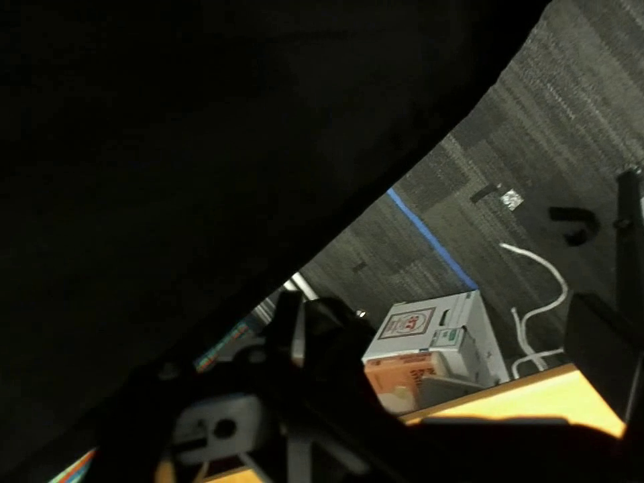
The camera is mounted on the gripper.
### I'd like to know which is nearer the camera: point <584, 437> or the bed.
No bed in view

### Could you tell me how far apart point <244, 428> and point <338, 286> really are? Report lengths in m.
1.83 metres

